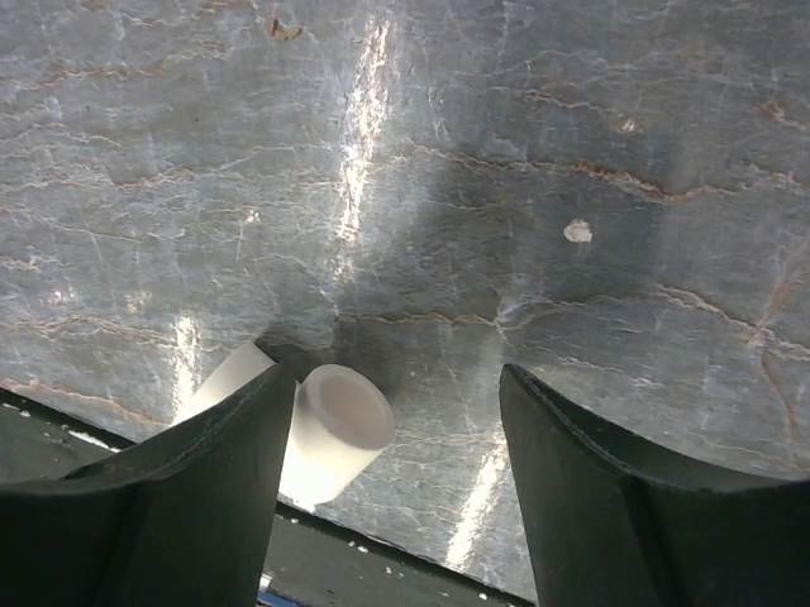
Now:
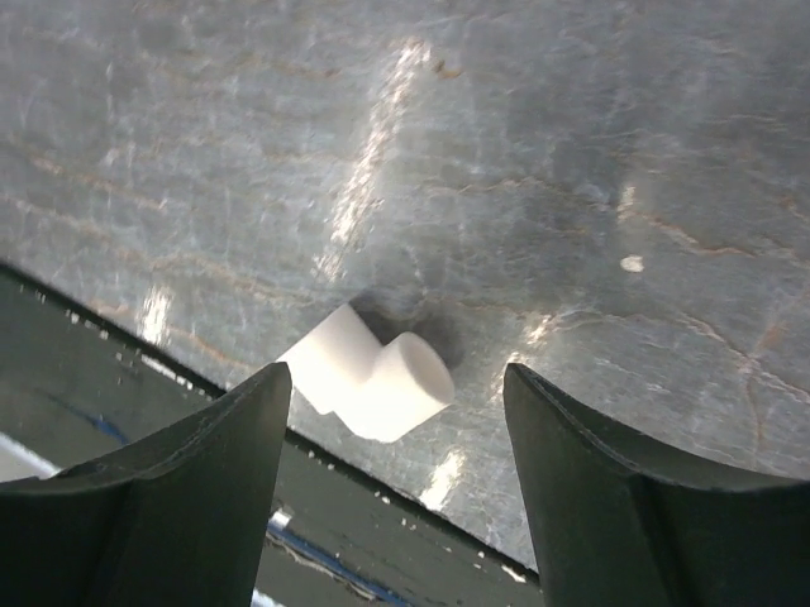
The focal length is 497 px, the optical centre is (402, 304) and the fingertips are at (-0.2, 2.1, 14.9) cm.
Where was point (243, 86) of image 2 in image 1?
[66, 107]
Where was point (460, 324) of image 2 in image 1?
[387, 343]
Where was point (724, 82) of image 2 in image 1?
out of view
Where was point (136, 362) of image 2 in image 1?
[65, 438]
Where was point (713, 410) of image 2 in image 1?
[723, 399]
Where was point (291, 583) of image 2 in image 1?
out of view
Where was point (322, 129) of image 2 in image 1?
[166, 140]
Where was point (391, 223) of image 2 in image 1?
[276, 237]
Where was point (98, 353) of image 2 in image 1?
[26, 433]
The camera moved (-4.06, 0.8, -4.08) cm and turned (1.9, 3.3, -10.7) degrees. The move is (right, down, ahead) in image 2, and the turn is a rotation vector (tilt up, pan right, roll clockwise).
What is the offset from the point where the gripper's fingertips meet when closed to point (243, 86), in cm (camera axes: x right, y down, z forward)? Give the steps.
Match in image 1: (66, 107)
Lens distortion: small
Corrected for the turn = (66, 107) rotated by (-1.9, -3.3, 10.7) degrees = (71, 56)
Parallax in x = 71 − 243 = -172 px
Pixels from centre = 71 − 402 = -331 px
Depth = (focal length × move right − pixels from centre × move ahead) ÷ parallax = (497 × (-4.06) − (-331) × (-4.08)) ÷ (-172) = (-2017.82 − 1350.48) ÷ (-172) = -3368.3 ÷ (-172) = 19.6 cm
Right of the camera = (x − centre x) × depth ÷ focal length = (243 − 402) × 19.6 ÷ 497 = -6.3 cm
Down from the camera = (y − centre y) × depth ÷ focal length = (86 − 304) × 19.6 ÷ 497 = -8.6 cm
From the fingertips = (right, down, depth) − fingertips = (-6.3, -8.6, 19.6) − (-0.2, 2.1, 14.9) = (-6.1, -10.7, 4.7) cm
Between the fingers? no
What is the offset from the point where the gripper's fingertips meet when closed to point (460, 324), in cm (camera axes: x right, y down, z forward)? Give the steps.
Match in image 1: (387, 343)
Lens distortion: small
Corrected for the turn = (387, 343) rotated by (-1.9, -3.3, 10.7) degrees = (350, 354)
Parallax in x = 350 − 460 = -110 px
Pixels from centre = 350 − 402 = -52 px
Depth = (focal length × move right − pixels from centre × move ahead) ÷ parallax = (497 × (-4.06) − (-52) × (-4.08)) ÷ (-110) = (-2017.82 − 212.16) ÷ (-110) = -2229.98 ÷ (-110) = 20.3 cm
Right of the camera = (x − centre x) × depth ÷ focal length = (460 − 402) × 20.3 ÷ 497 = 2.4 cm
Down from the camera = (y − centre y) × depth ÷ focal length = (324 − 304) × 20.3 ÷ 497 = 0.8 cm
From the fingertips = (right, down, depth) − fingertips = (2.4, 0.8, 20.3) − (-0.2, 2.1, 14.9) = (2.6, -1.3, 5.4) cm
Between the fingers? no
